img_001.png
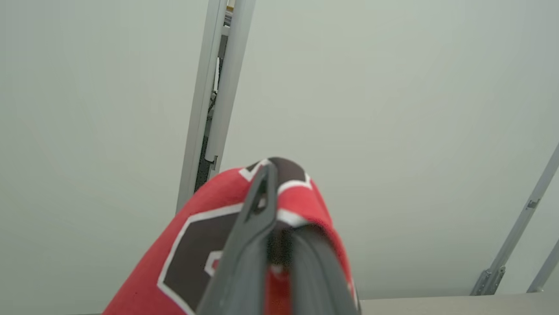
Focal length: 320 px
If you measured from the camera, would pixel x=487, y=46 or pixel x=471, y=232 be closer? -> That's pixel x=487, y=46.
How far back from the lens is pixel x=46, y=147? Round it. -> Roughly 22 inches from the viewpoint.
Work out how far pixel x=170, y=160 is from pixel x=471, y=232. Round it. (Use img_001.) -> ~37 inches
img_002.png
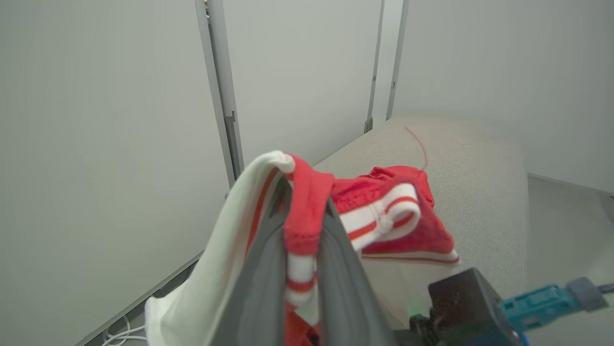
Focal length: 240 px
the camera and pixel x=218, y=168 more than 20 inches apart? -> Yes.
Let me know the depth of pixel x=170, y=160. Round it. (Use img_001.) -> Estimated at 25 inches.
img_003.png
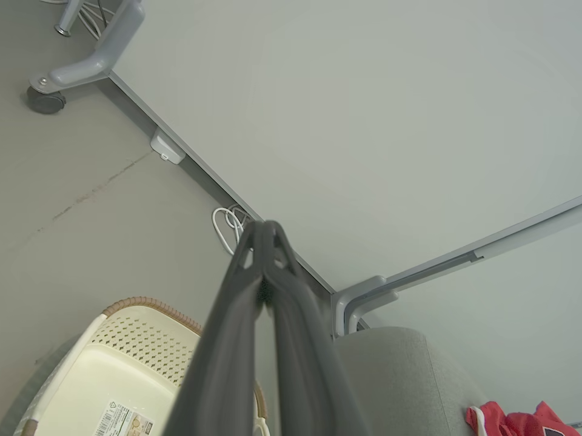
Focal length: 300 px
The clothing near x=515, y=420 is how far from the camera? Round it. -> I'd say 21 inches.
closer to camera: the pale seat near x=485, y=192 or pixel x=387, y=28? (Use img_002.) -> The pale seat near x=485, y=192 is closer to the camera.
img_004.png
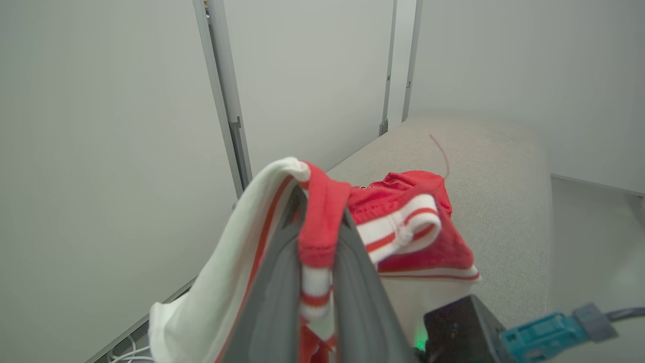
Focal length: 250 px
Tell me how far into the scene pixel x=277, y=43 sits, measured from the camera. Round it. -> Around 30 inches.
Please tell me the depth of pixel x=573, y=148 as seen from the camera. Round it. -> Maybe 42 inches.
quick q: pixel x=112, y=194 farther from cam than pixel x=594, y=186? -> No.
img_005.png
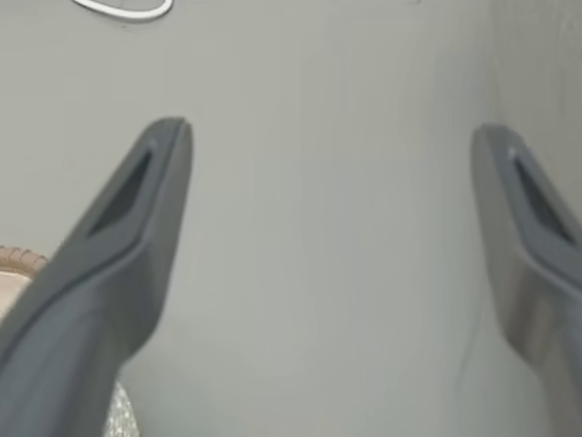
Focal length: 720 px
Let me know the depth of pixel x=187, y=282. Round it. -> Looks like 21 inches.
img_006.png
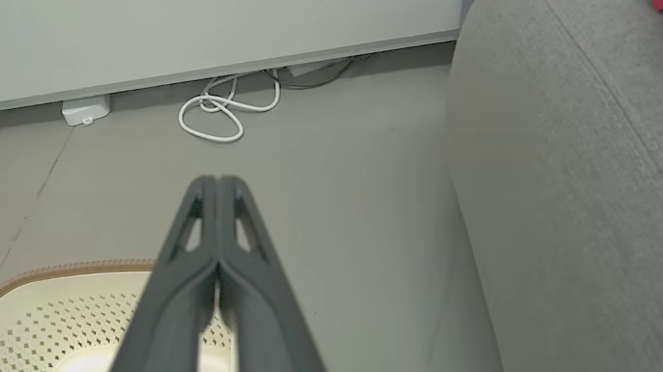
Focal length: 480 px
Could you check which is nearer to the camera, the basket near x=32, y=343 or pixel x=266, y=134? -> The basket near x=32, y=343 is closest.
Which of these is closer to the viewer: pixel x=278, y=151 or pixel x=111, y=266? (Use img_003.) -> Should be pixel x=111, y=266.
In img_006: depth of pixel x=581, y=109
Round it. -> Approximately 12 inches.
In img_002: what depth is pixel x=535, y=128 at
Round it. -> Its depth is about 42 inches.
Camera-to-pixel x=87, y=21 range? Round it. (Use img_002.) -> About 16 inches.
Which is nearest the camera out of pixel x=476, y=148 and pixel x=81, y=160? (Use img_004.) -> Looks like pixel x=81, y=160.
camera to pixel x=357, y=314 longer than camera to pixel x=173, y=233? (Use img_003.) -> Yes.
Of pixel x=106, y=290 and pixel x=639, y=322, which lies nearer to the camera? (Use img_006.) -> Pixel x=639, y=322 is in front.
